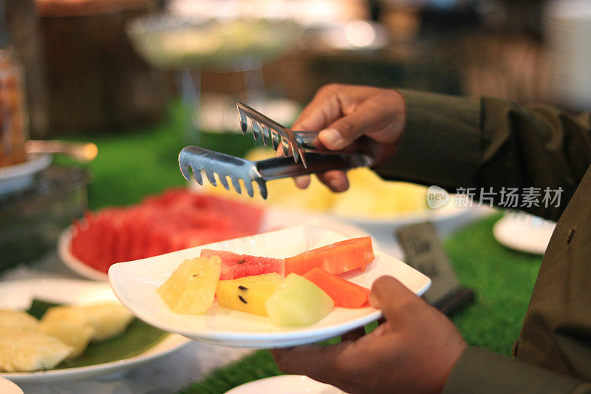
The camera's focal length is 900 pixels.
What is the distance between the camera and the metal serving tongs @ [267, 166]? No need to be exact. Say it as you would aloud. seventy-seven centimetres
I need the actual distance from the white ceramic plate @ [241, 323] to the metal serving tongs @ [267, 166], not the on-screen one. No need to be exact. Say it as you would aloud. seventeen centimetres
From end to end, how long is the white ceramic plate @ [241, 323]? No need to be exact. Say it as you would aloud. twenty-three centimetres
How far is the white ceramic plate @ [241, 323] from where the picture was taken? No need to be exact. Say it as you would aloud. sixty-six centimetres
